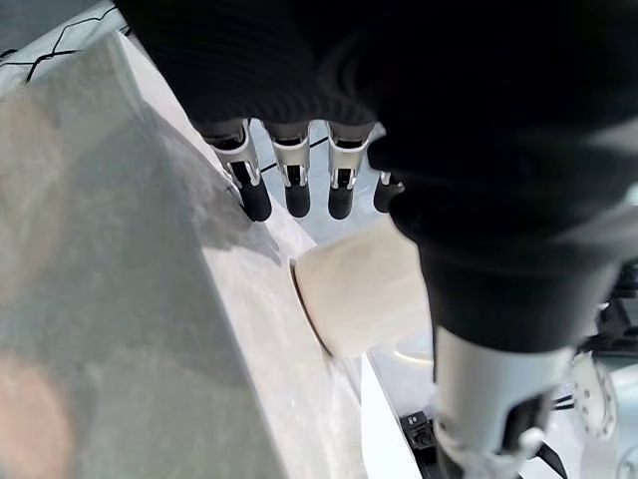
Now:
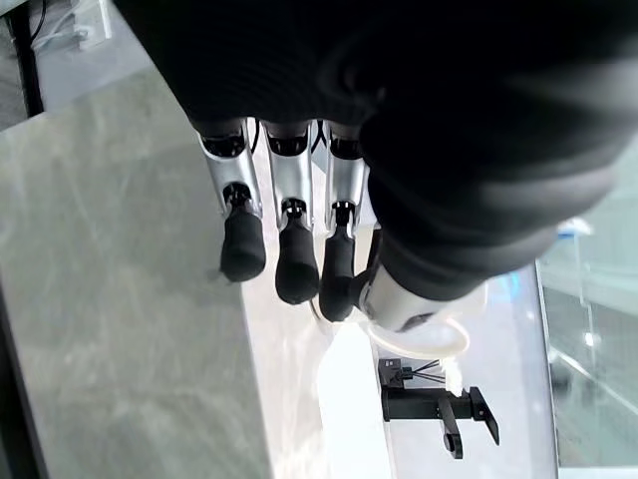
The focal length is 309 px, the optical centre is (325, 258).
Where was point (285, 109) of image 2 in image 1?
on the gripper
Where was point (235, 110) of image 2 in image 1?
on the gripper
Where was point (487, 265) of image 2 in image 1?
on the gripper
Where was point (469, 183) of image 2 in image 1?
on the gripper
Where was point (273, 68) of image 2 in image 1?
on the gripper
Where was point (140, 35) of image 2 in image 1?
on the gripper
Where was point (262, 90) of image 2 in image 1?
on the gripper
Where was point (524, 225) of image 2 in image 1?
on the gripper
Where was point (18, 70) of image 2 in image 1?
out of view
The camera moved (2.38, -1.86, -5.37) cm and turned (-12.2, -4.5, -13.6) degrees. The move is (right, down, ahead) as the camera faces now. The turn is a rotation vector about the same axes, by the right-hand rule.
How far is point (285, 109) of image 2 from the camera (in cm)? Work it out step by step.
Same point in image 1: it moves with the camera, so can't triangulate
Estimated depth ≈ 7.6 cm
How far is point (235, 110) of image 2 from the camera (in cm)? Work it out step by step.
Same point in image 1: it moves with the camera, so can't triangulate
Estimated depth ≈ 8.0 cm
